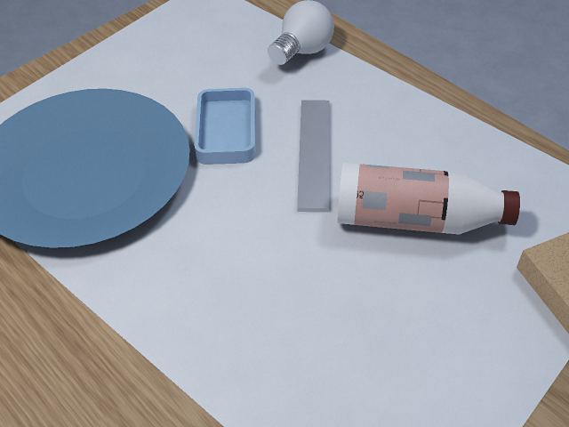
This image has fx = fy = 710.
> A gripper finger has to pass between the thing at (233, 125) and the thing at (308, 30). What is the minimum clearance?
4.9 cm
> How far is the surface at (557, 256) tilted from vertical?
90°
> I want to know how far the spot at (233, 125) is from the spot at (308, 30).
13.7 cm
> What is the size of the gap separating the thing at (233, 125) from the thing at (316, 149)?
4.4 cm
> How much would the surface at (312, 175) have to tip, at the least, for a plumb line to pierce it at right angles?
0°
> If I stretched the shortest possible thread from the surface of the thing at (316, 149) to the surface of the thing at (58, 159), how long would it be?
10.6 cm
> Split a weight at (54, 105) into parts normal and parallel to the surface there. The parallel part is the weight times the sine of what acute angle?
20°
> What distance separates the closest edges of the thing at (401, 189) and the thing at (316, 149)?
0.9 cm
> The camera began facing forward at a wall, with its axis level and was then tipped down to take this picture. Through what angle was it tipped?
50°
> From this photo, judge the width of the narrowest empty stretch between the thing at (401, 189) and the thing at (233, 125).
9.6 cm
